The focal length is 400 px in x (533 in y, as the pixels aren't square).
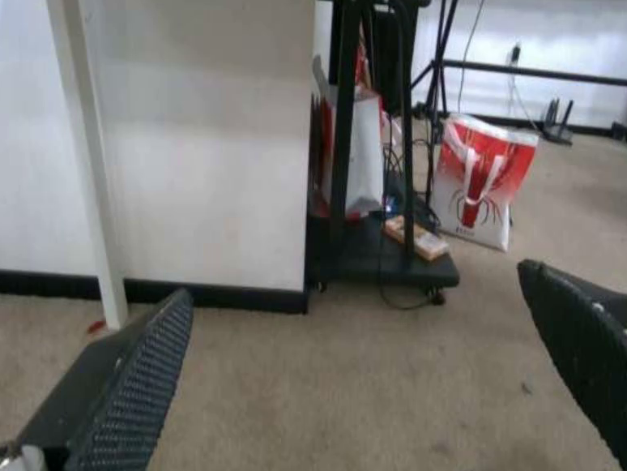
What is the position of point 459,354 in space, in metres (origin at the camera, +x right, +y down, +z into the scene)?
(0.341, 0.209, 0.901)

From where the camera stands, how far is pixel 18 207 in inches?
34.47

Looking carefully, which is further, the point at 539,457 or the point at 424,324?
the point at 424,324

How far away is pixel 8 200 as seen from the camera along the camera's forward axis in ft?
2.85

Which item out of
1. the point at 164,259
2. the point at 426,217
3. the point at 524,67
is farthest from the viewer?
the point at 524,67

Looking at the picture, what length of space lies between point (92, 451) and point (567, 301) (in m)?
0.10

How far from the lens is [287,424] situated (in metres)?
0.71

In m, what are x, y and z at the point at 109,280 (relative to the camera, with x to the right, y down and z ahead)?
(-0.433, 0.072, 0.840)

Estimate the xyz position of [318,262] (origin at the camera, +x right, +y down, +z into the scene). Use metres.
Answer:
(0.015, 0.054, 1.015)

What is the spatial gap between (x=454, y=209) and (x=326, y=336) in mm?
662

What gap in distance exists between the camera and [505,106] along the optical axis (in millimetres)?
2845

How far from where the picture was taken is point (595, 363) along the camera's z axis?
0.267ft

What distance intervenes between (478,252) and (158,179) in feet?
3.27

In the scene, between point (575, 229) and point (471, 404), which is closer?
point (471, 404)

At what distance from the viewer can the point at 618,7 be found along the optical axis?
8.667 feet

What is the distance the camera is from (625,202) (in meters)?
1.82

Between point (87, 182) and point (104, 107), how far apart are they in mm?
126

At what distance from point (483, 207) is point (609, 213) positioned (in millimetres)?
841

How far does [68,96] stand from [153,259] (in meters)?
0.31

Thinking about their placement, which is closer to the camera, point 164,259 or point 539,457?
point 539,457

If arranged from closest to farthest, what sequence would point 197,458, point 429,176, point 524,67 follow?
1. point 197,458
2. point 429,176
3. point 524,67

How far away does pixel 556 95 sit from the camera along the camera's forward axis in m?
2.81

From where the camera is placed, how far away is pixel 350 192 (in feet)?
3.56
